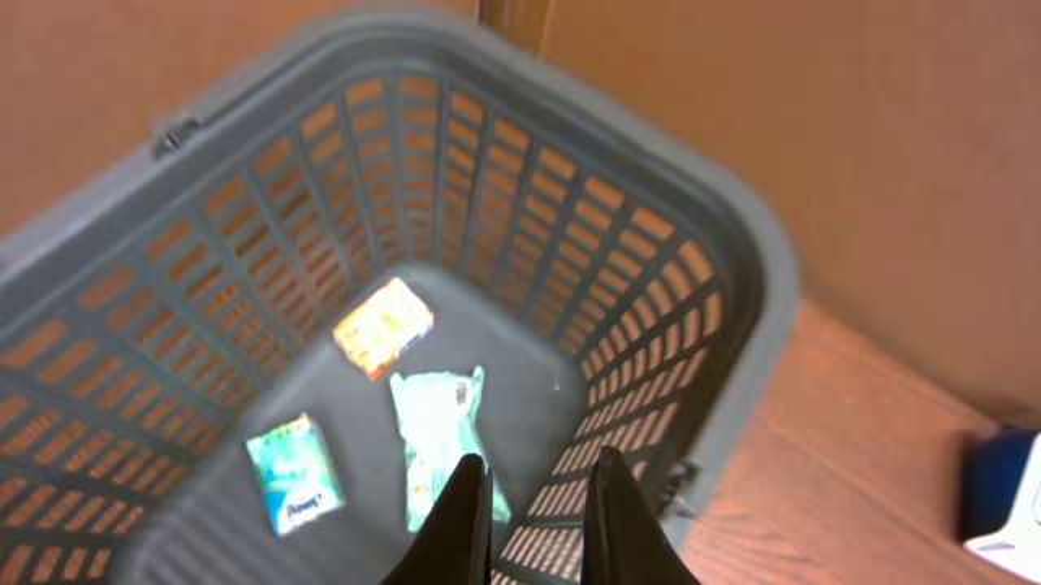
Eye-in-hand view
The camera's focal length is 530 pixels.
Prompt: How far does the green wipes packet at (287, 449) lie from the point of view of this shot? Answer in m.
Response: 0.40 metres

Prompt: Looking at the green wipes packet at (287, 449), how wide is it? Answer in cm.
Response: 5 centimetres

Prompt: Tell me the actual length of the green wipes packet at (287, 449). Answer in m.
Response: 0.07 metres

